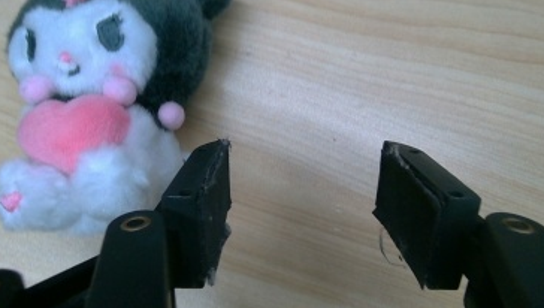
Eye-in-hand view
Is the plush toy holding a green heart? No, the heart on the plush toy is pink.
Estimate how far from the lens the spot at pixel (206, 2) is. Answer in a sentence. It's roughly 0.136 metres from the lens.
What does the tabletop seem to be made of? It seems to be made of light wood or a wood-look laminate.
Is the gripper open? Yes, the gripper's jaws are apart.
